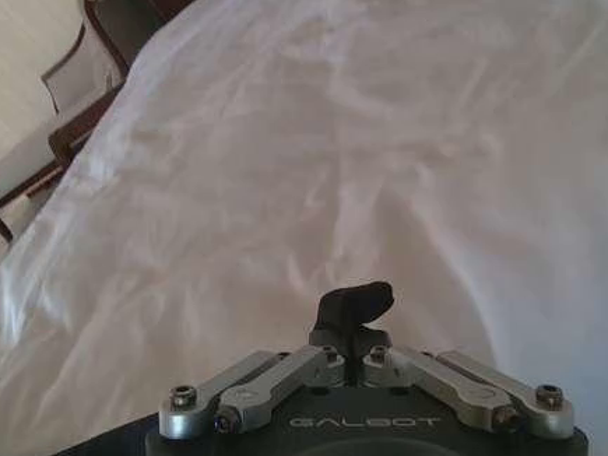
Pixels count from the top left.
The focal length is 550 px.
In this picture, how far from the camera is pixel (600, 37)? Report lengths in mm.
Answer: 347 mm
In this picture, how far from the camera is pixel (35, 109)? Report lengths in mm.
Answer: 4023 mm
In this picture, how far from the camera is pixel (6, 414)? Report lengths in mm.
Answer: 484 mm
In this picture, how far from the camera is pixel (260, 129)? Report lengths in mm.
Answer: 599 mm
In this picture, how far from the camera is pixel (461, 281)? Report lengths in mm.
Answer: 284 mm
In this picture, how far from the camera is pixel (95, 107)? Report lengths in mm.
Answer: 1806 mm
